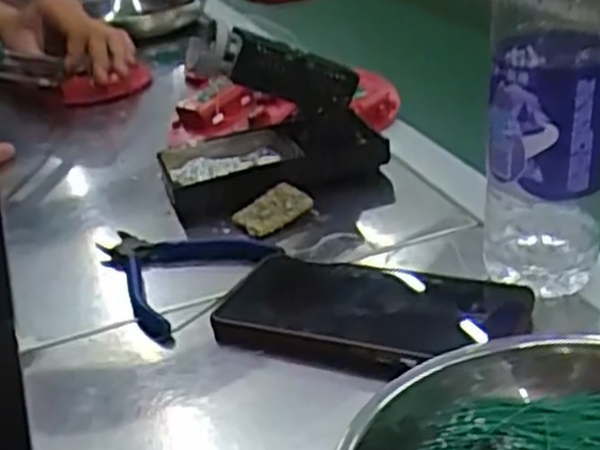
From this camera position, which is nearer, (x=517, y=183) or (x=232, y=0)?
(x=517, y=183)

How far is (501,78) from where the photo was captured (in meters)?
0.417

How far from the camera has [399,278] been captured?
1.490ft

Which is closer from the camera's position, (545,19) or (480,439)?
(480,439)

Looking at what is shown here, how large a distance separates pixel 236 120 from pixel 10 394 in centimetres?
32.4

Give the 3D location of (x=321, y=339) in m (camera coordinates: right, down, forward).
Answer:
(0.011, 0.060, 0.420)

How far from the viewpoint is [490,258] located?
484 mm

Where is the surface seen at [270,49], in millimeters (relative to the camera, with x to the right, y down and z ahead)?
(-21, -125, 589)

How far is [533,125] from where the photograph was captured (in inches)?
16.14

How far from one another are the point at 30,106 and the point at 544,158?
0.591 metres

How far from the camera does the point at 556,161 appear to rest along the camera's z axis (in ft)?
1.370

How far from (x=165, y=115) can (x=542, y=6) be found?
0.500 metres

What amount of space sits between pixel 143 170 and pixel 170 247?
33.4cm

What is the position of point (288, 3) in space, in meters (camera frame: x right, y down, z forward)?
(-0.019, -0.362, 1.355)

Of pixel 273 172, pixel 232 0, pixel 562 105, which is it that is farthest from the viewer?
pixel 232 0

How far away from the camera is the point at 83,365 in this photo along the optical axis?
0.465 m

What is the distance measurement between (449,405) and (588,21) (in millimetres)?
254

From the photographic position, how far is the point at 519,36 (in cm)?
43.8

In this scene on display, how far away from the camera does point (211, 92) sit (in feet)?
2.496

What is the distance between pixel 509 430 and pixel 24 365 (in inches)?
10.44

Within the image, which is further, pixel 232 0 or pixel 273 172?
pixel 232 0

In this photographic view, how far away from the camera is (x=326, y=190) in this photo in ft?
2.002

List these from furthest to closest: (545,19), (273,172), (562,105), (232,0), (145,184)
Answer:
(232,0) > (145,184) > (273,172) > (545,19) > (562,105)
